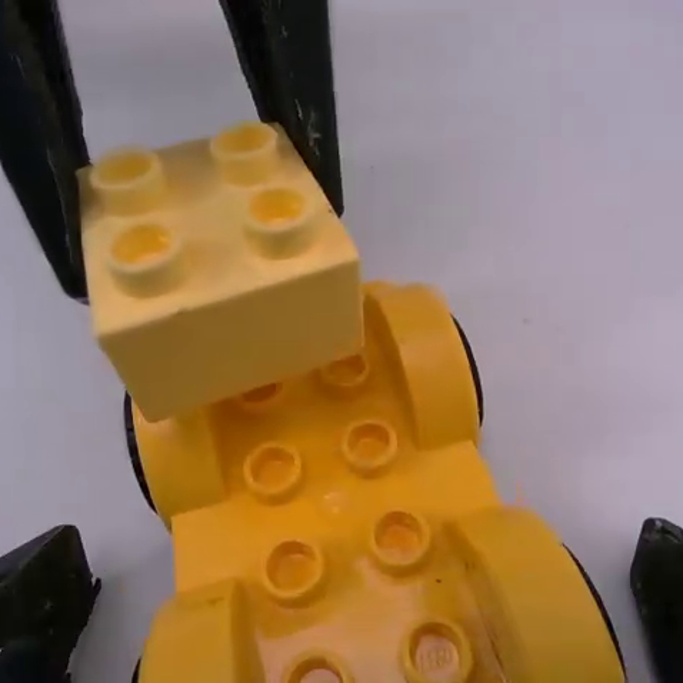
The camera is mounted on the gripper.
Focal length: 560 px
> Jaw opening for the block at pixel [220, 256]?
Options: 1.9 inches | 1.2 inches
1.2 inches
